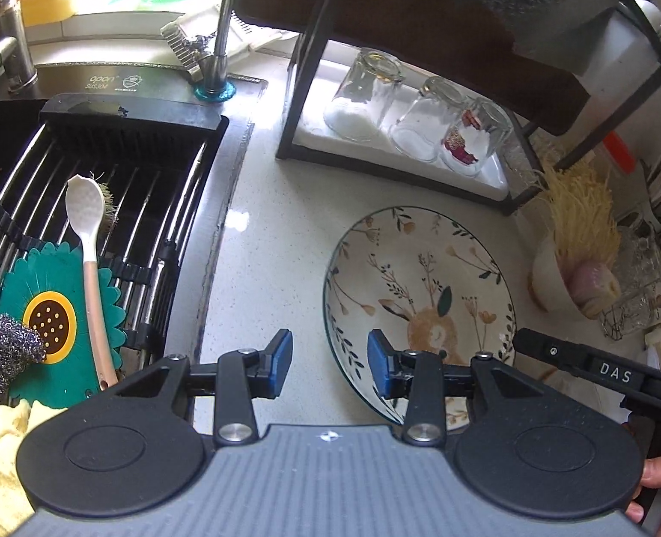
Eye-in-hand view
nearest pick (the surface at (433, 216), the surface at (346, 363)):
The surface at (346, 363)
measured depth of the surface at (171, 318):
7.9 in
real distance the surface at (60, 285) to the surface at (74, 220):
2.7 in
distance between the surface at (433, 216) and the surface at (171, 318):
9.0 in
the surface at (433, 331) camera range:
10.0 in
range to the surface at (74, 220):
9.6 in
